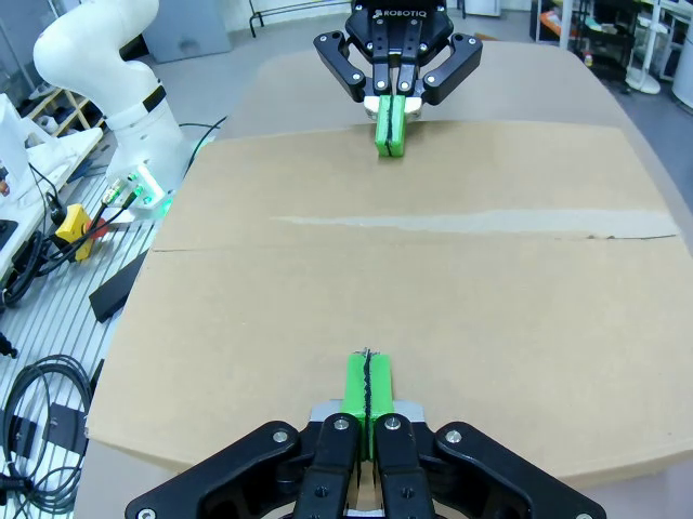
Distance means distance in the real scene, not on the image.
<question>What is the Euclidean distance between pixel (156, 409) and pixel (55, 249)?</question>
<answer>66.6 centimetres</answer>
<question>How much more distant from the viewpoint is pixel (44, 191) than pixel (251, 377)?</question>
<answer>53.1 centimetres</answer>
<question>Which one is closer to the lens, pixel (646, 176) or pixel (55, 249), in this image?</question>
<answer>Pixel (646, 176)</answer>
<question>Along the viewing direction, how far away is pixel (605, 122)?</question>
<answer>42.3 centimetres</answer>
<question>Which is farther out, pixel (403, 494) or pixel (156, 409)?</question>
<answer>Pixel (156, 409)</answer>
